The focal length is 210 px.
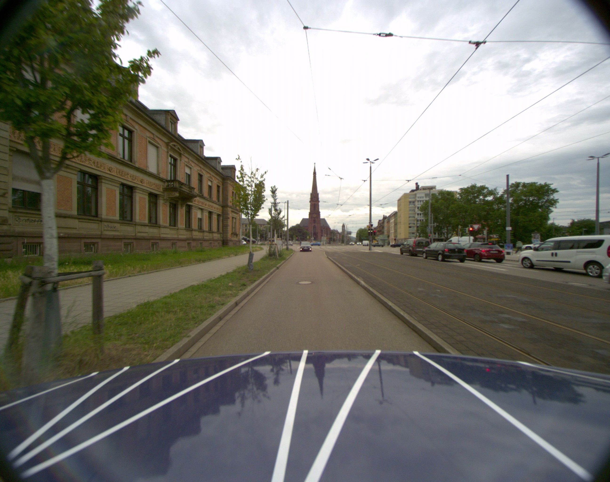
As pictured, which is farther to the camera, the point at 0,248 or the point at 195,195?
the point at 195,195

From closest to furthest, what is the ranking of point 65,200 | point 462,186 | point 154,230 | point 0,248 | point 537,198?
point 0,248 < point 65,200 < point 154,230 < point 537,198 < point 462,186

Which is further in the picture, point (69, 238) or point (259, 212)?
point (69, 238)

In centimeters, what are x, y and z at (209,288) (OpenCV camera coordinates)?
(-327, 152, 723)

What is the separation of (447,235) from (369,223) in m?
59.4

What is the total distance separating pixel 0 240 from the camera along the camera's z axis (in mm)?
8349

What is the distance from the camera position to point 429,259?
17.6 m

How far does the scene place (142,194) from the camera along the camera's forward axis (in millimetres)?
16503

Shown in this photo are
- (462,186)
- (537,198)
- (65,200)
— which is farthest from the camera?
(462,186)

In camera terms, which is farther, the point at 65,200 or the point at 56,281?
the point at 65,200

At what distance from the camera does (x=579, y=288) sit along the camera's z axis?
24.0ft

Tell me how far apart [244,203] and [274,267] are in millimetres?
4542

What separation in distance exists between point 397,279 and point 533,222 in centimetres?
7278

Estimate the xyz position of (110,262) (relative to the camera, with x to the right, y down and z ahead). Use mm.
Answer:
(-9364, 898, 10264)

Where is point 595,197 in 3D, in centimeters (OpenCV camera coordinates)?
(4320, -681, 3205)

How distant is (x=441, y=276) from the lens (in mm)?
9450

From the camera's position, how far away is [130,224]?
1537cm

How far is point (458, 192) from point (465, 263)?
73851 millimetres

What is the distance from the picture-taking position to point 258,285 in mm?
7866

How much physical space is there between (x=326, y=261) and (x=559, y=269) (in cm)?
1256

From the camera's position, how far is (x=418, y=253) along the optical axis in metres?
20.2

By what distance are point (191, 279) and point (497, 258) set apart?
19537 mm

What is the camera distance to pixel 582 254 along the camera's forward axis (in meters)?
9.68
